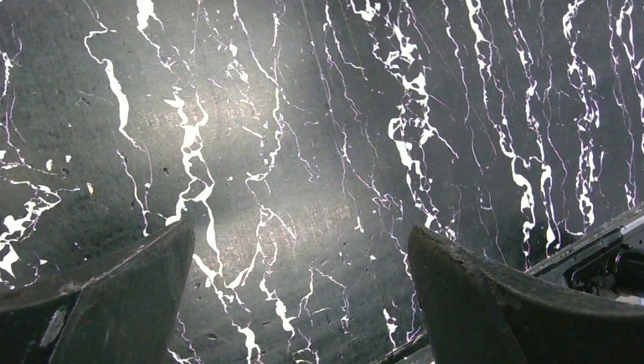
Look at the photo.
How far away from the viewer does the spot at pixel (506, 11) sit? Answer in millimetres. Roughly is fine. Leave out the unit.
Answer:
411
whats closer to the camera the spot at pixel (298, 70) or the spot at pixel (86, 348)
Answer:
spot at pixel (86, 348)
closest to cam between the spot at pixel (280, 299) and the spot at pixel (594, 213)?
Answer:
spot at pixel (280, 299)
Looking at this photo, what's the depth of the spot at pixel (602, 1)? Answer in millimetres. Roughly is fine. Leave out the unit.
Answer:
483
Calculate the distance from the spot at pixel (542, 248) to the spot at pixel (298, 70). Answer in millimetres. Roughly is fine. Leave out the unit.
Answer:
359
